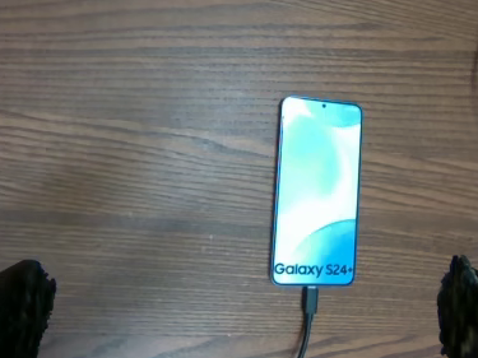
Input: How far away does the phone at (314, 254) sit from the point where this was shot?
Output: 35 cm.
